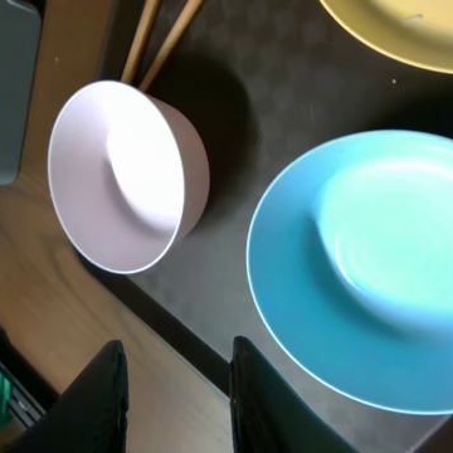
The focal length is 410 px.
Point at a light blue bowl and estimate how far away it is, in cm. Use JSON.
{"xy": [413, 271], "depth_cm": 19.9}
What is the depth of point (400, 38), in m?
0.179
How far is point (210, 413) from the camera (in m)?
0.306
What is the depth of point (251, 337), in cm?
27.0
